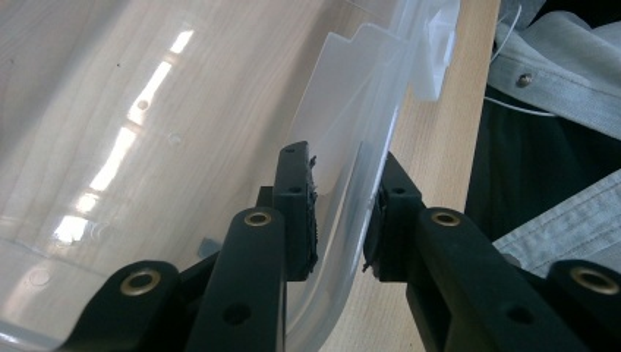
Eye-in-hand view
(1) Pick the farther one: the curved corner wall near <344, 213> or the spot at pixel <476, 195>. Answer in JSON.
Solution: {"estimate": "spot at pixel <476, 195>"}
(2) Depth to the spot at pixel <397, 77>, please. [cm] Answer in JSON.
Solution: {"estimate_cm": 8.8}
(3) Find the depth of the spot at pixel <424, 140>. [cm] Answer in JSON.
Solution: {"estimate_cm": 20.0}
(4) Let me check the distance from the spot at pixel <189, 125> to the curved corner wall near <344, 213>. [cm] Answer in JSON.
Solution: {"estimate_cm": 11.8}
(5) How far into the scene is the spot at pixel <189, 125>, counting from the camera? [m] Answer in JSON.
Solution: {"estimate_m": 0.169}
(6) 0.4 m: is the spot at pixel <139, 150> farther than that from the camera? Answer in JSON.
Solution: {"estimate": false}
